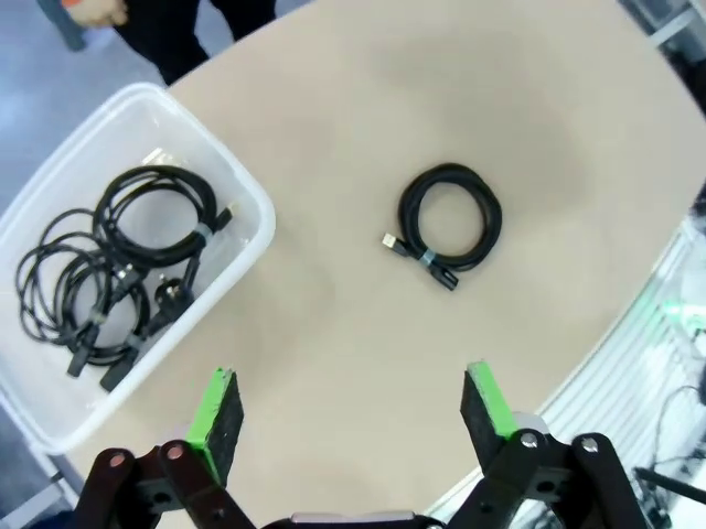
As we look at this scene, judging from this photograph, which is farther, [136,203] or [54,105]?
[54,105]

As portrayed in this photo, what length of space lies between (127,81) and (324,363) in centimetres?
150.7

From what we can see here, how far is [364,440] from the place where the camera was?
0.420 meters

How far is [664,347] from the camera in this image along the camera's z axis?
0.640 meters

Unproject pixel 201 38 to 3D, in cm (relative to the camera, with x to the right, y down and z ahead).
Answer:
(-61.3, -96.1, 136.2)

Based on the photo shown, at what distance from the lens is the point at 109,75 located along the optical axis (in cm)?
129.1

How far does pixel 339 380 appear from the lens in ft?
1.386

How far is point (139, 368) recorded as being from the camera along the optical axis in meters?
0.293

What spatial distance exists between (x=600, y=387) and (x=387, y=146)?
22.52 inches

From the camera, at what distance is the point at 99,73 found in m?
1.286

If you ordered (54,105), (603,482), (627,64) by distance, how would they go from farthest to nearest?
(54,105) > (627,64) > (603,482)

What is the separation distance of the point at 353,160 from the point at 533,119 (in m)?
0.261

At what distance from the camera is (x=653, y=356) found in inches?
24.99

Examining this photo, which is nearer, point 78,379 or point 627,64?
point 78,379

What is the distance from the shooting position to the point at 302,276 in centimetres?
42.7

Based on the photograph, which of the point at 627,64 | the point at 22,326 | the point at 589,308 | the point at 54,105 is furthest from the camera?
the point at 54,105

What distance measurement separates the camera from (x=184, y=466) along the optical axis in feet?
0.283

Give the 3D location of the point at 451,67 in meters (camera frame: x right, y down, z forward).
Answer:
(0.133, -0.271, 0.471)

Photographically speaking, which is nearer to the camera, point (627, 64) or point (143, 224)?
point (143, 224)

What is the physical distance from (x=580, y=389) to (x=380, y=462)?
1.376ft

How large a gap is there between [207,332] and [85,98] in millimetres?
1490

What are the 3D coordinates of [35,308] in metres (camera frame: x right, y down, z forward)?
(-0.365, 0.041, 0.360)

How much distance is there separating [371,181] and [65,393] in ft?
1.404
